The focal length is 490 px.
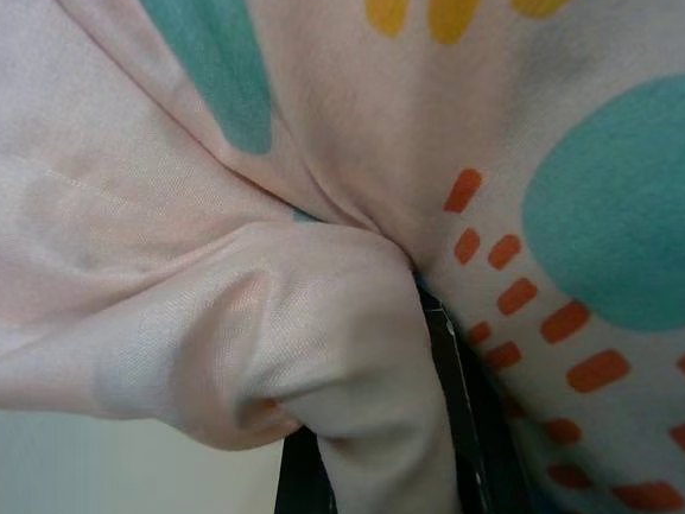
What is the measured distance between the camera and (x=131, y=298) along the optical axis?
0.233 ft

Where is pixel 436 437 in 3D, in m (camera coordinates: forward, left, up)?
(0.060, -0.012, -0.022)

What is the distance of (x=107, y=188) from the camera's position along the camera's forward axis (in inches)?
3.12

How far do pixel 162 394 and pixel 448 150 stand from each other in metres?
0.048

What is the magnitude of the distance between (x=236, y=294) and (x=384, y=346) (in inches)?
0.78

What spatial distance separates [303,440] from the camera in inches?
2.70

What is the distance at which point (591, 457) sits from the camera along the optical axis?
0.066 meters

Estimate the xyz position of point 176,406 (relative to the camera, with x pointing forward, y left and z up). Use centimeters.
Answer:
(6.3, 2.1, -1.9)

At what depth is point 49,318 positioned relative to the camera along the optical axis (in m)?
0.081

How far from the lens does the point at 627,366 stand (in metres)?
0.060

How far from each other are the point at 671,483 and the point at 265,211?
2.68 inches

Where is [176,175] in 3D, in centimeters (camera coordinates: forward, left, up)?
(7.9, 2.7, 1.3)

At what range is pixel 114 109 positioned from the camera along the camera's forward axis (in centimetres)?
7.9

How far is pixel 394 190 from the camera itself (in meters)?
0.070

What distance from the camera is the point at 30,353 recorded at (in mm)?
75

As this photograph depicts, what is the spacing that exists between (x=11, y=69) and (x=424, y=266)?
0.076 metres

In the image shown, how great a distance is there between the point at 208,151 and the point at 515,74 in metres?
0.050

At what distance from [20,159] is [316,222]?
0.167 ft
